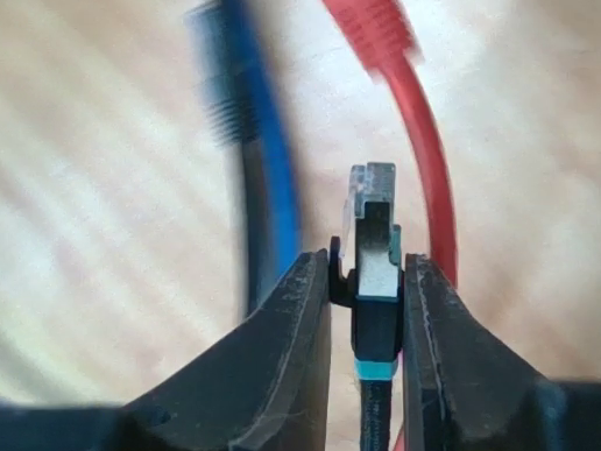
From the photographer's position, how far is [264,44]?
0.765ft

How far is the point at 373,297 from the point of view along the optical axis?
0.135 meters

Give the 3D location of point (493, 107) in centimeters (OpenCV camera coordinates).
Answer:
(5.3, -3.2, 20.0)

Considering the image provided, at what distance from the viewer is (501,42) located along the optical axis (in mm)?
194

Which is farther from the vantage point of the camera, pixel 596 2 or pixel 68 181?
pixel 68 181

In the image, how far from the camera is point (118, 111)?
276 millimetres

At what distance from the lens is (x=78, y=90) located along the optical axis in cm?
28.3

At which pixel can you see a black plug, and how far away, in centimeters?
(375, 226), 14.0 centimeters

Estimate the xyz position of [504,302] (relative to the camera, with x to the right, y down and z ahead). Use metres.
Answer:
(0.060, 0.022, 0.215)

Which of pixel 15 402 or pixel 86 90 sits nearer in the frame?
pixel 86 90

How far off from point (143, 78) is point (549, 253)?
0.149 metres

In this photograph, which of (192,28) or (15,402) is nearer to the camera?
(192,28)

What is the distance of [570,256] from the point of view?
0.201 metres

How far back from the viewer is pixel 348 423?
258 mm

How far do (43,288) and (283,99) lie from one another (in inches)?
6.05

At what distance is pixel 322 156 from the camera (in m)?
0.235

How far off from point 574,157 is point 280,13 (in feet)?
0.321

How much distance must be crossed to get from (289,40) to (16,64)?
12.6 cm
